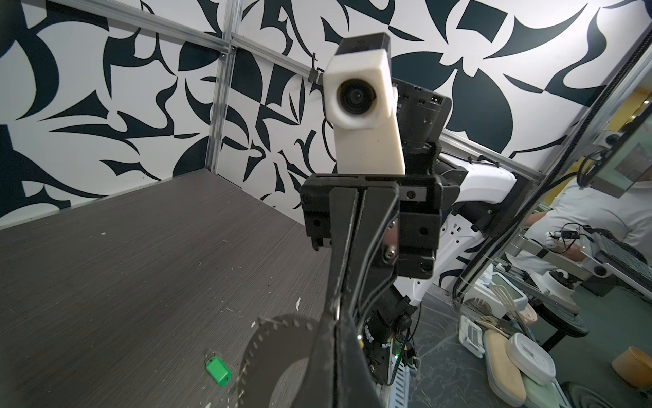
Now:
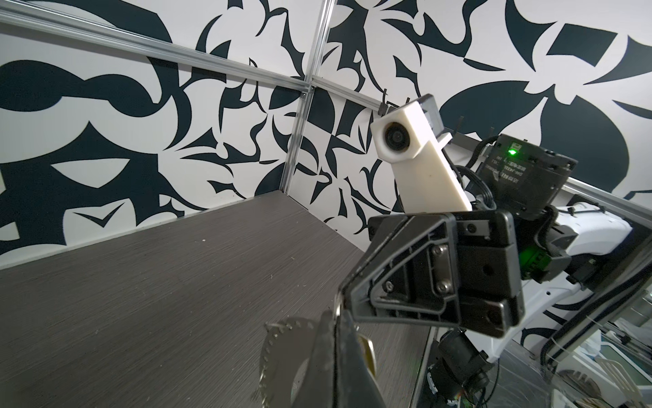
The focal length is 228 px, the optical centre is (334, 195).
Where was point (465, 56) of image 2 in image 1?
[389, 24]
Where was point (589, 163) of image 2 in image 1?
[486, 129]
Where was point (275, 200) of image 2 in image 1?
[201, 180]
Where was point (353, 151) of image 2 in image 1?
[285, 122]
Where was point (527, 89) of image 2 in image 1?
[441, 60]
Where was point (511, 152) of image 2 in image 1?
moved
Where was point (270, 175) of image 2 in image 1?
[190, 151]
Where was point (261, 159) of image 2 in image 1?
[176, 133]
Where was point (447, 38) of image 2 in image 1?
[372, 3]
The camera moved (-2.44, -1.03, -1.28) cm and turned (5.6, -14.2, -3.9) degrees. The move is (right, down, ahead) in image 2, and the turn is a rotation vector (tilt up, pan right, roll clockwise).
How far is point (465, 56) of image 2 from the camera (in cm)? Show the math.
Match in image 1: (389, 24)
Lens distortion: small, but non-square pixels can throw off triangulation
Estimated depth: about 61.5 cm
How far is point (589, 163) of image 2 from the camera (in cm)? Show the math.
Match in image 1: (486, 129)
Lens distortion: small
Without the rotation = (486, 129) rotated by (-5.6, 14.2, 3.9) degrees = (585, 155)
Parallax in y = 155 - 163 = -8 px, too small to triangulate
Estimated depth: about 52.8 cm
